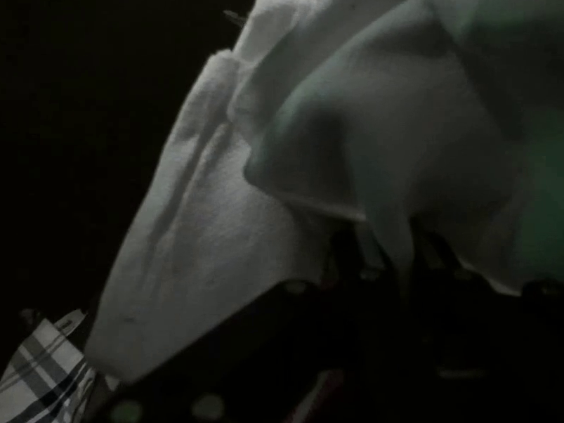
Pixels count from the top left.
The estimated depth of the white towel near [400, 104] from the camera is 13.6 centimetres.
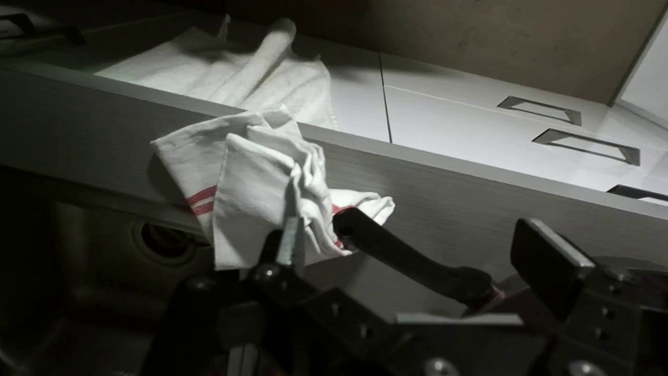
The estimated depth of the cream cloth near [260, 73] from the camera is 54.8 centimetres.
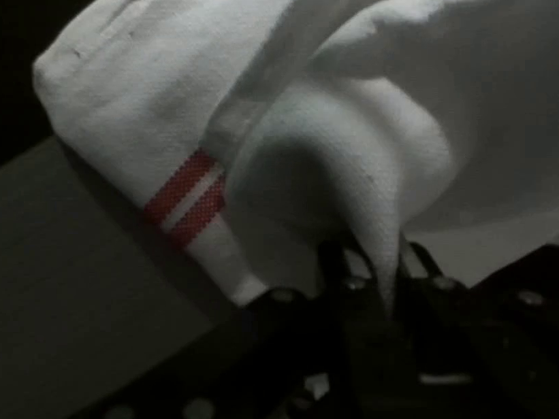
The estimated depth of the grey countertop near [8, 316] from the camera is 21.5 centimetres.
